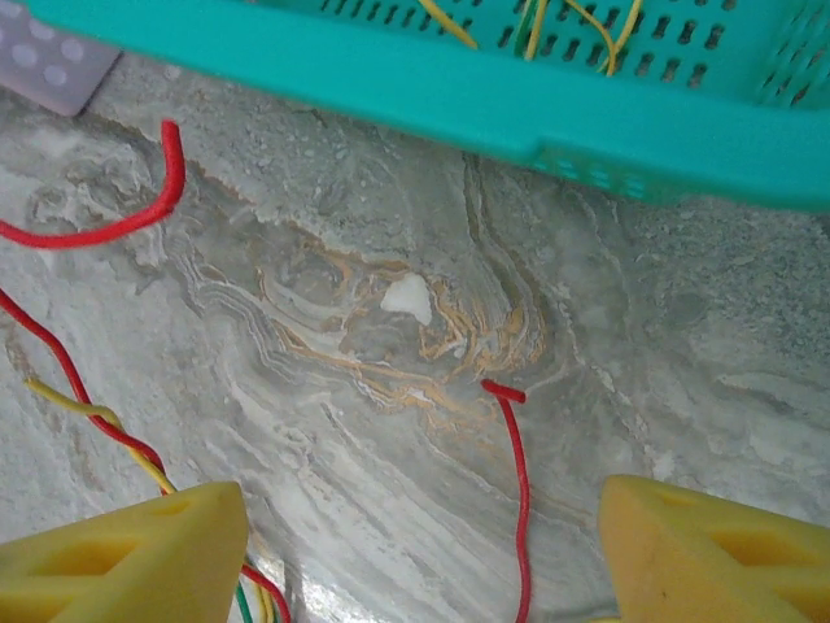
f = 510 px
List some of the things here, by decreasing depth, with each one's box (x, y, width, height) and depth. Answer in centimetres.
light purple plastic object: [0, 0, 119, 116], 24.6 cm
green wire: [514, 0, 24, 57], 19.4 cm
yellow wire: [525, 0, 22, 61], 18.9 cm
red wire: [482, 379, 50, 244], 17.9 cm
teal plastic basket: [29, 0, 801, 210], 16.4 cm

